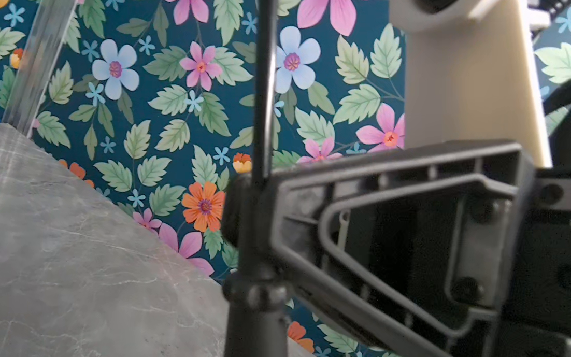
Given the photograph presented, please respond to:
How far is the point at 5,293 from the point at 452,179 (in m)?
0.393

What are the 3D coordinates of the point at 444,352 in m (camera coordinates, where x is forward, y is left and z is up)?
(0.093, -0.043, -0.045)

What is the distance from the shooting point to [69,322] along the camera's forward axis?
326 mm

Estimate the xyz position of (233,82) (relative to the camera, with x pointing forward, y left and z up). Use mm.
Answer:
(564, 84, 138)

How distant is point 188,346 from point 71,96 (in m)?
0.462

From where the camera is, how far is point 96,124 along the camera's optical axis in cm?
60.6

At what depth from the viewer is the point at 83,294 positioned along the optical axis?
0.366m

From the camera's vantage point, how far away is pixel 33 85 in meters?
0.606

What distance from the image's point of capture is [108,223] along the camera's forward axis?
517 mm

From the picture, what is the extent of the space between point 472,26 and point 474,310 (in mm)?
92

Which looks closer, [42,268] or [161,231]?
[42,268]

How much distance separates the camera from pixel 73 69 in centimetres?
59.7

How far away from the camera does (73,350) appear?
0.302 meters

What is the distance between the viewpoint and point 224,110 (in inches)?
22.53

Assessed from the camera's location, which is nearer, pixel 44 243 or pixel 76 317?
pixel 76 317

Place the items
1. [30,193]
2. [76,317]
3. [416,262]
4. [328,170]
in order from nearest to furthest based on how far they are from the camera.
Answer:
[328,170]
[416,262]
[76,317]
[30,193]

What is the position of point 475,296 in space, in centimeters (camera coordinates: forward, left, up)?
(9.7, -5.3, -3.1)

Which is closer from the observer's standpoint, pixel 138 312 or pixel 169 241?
pixel 138 312

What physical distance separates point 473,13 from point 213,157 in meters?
0.494

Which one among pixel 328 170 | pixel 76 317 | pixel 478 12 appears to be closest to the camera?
pixel 328 170

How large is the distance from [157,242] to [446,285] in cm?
53.2

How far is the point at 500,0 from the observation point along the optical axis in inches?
5.05

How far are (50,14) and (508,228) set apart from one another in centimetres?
70.9
